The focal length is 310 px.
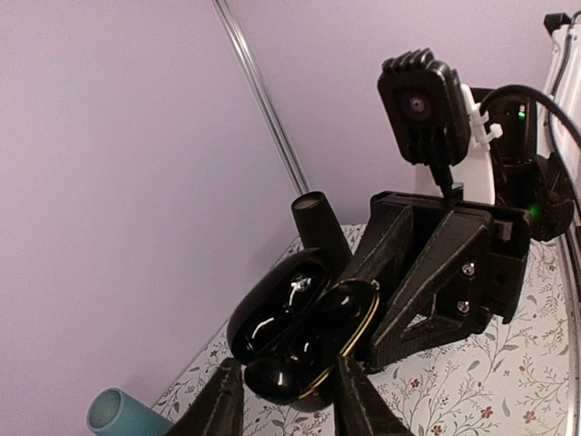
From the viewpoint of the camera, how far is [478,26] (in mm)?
471

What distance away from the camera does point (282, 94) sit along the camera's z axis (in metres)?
0.823

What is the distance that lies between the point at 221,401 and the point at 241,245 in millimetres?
710

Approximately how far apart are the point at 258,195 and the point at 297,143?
0.202 m

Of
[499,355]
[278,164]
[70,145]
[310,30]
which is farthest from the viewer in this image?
[278,164]

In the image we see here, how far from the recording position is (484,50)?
0.493 metres

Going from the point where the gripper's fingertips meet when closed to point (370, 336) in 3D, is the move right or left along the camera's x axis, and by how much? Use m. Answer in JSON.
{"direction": "right", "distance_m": 0.030}

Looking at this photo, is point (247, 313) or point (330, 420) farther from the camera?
point (330, 420)

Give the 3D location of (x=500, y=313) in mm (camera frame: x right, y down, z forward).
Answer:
(118, 56, 138)

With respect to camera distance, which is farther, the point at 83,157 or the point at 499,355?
the point at 83,157

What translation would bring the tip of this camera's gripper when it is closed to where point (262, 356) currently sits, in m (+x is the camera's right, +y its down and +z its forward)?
(-0.009, -0.003, 0.005)

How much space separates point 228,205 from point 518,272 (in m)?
0.674

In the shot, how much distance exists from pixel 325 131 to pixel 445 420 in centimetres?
72.0

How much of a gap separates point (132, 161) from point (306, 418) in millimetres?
561

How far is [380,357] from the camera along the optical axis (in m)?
0.103

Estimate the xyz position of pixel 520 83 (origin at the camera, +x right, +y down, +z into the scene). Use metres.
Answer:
(0.490, -0.274, 0.484)

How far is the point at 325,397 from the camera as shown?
0.307 feet

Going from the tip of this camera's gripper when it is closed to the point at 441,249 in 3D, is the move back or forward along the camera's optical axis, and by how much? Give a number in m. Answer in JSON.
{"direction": "forward", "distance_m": 0.028}

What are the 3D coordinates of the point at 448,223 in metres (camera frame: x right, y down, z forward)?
(0.075, 0.005, 0.131)

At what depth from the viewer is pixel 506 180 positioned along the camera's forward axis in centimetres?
17.9

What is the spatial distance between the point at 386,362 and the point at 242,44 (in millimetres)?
875

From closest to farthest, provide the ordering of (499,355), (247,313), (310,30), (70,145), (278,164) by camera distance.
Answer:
(247,313) < (499,355) < (70,145) < (310,30) < (278,164)

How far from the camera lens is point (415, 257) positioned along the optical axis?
15.3 centimetres

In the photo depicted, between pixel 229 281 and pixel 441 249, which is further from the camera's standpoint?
pixel 229 281

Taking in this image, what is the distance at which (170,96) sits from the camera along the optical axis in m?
0.626

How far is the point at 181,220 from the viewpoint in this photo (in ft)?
2.097

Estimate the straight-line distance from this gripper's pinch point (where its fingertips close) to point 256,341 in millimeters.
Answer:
15
